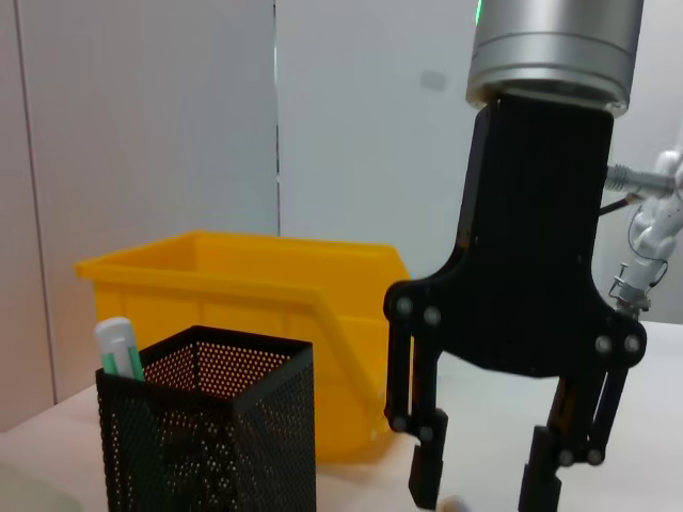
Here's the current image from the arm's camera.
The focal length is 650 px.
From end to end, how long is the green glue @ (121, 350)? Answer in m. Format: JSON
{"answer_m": 0.026}

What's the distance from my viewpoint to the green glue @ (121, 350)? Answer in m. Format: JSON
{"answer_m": 0.279}

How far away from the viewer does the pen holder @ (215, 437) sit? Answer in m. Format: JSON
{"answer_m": 0.262}

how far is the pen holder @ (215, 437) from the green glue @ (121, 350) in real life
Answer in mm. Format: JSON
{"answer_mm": 57}

